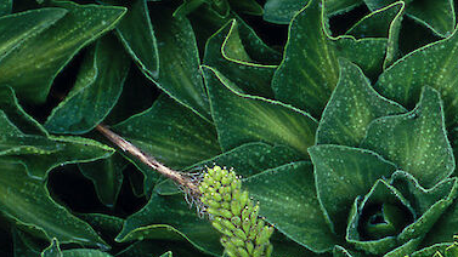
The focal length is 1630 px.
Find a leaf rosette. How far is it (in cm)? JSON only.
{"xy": [385, 138], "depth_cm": 93.3}
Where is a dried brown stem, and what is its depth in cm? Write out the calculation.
Location: (152, 163)
Edges: (96, 126), (198, 193)
Size in pixels = sqrt((198 - 96)^2 + (193 - 126)^2) = 122 px
Physical size: about 7.1 cm
Depth = focal length * physical size / size in pixels = 1630 * 7.1 / 122 = 94.9 cm
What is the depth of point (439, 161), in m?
0.918
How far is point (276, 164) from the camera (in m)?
0.965
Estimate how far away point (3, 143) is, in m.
0.949
